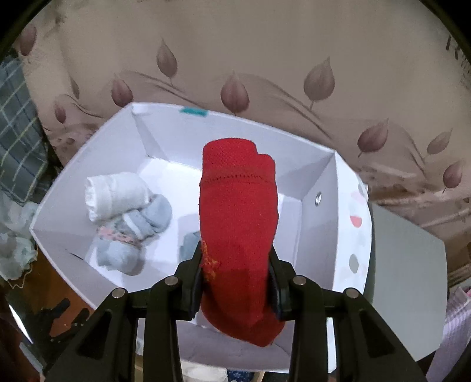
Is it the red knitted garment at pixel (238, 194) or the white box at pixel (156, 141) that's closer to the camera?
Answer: red knitted garment
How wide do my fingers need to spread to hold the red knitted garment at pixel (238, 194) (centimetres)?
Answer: 3.8
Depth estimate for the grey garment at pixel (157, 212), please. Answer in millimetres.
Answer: 235
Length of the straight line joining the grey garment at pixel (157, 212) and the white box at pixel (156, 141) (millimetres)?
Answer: 120
